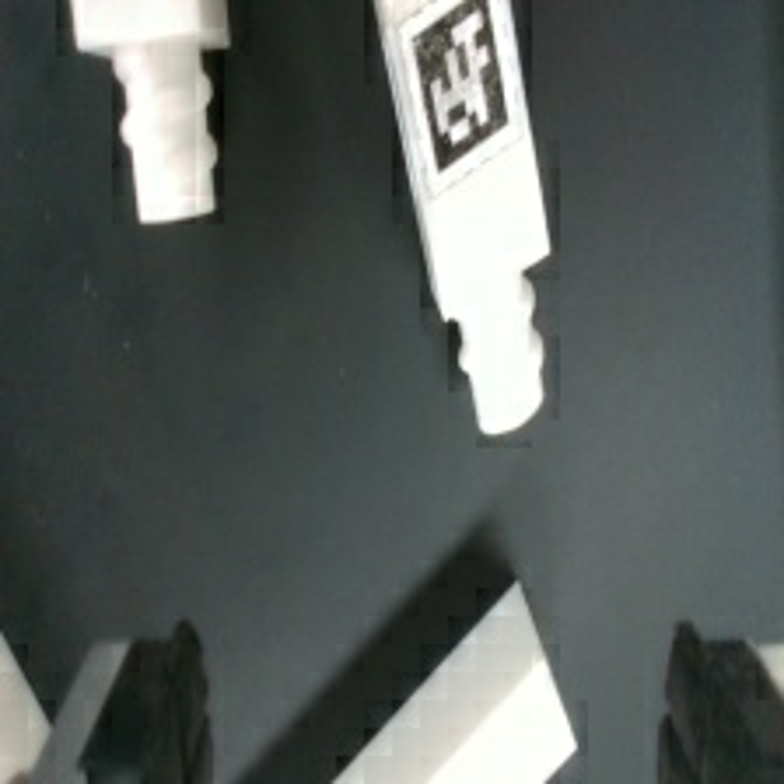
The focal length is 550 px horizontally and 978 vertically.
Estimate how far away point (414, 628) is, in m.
0.193
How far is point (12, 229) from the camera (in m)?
0.166
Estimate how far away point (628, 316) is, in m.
0.182
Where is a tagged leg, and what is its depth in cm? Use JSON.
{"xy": [474, 194], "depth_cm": 14.2}
